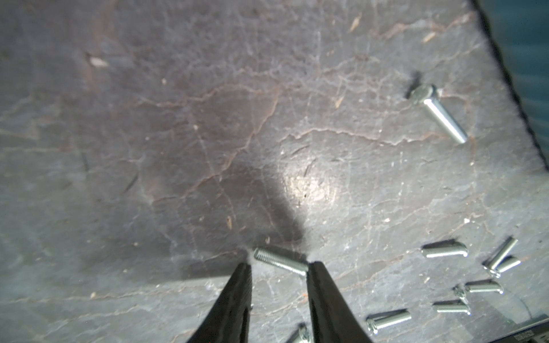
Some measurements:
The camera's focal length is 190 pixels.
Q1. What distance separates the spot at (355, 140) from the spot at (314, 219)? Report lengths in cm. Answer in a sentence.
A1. The spot at (355, 140) and the spot at (314, 219) are 4.0 cm apart.

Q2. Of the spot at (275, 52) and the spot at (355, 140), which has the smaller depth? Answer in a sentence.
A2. Looking at the spot at (275, 52) and the spot at (355, 140), the camera sits closer to the spot at (275, 52).

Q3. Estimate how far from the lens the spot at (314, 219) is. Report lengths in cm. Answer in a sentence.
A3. In this image, the depth of the spot at (314, 219) is roughly 9.5 cm.

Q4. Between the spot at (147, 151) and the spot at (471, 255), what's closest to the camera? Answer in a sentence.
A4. The spot at (147, 151) and the spot at (471, 255) differ in depth, and the closer of them is the spot at (147, 151).

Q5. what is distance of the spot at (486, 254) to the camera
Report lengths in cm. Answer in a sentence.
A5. Looking through the camera, the spot at (486, 254) is about 15.9 cm away.

